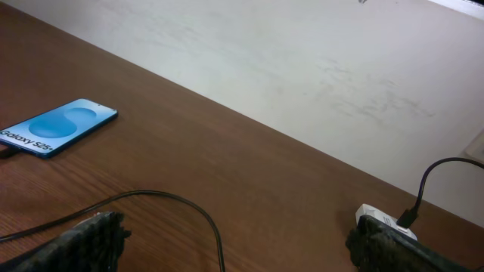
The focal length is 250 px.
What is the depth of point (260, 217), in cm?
35.8
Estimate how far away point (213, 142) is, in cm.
49.2
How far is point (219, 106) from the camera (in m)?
0.656
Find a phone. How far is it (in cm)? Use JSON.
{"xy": [46, 133], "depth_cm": 34.5}
